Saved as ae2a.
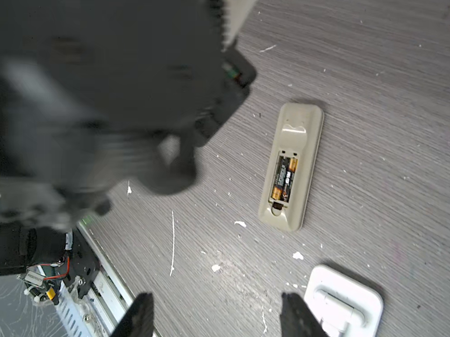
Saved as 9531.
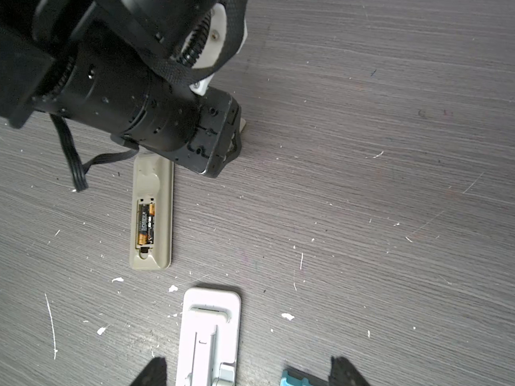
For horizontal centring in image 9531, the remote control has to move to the right.
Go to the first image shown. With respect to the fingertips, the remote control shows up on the right side of the frame.
